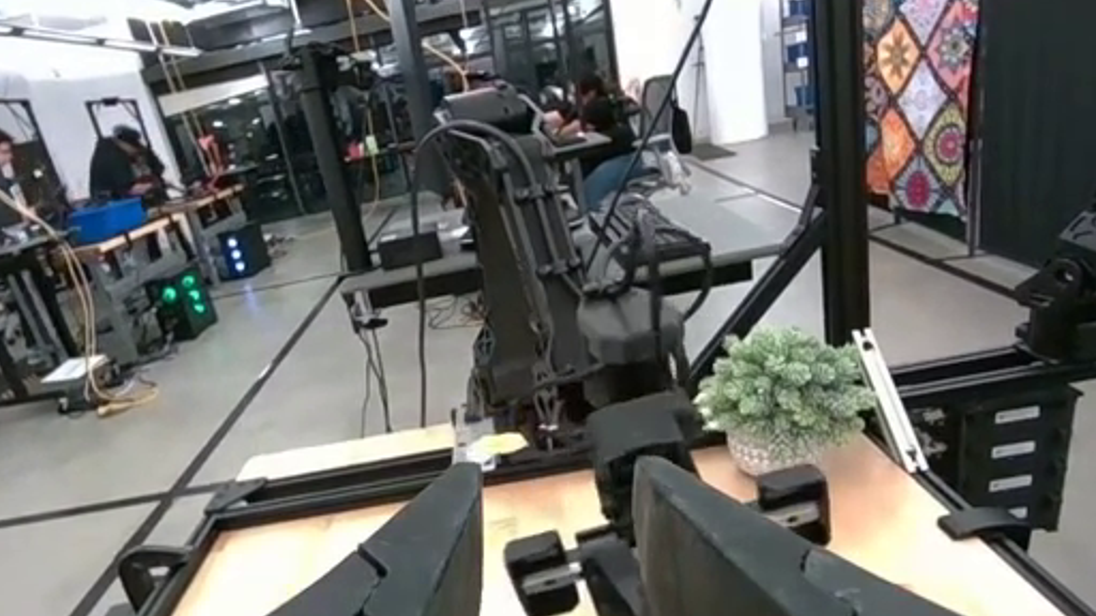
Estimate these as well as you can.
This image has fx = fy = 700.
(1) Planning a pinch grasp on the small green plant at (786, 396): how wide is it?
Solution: I'd say 13.6 cm.
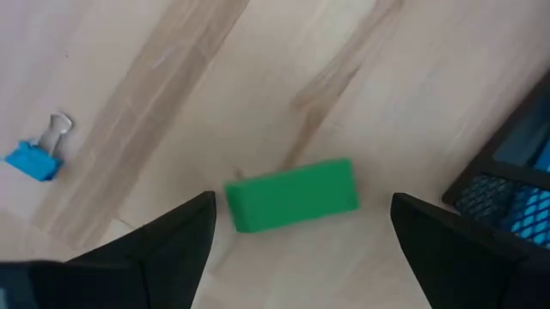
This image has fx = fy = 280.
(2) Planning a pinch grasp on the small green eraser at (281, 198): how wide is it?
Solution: I'd say 2.0 cm.
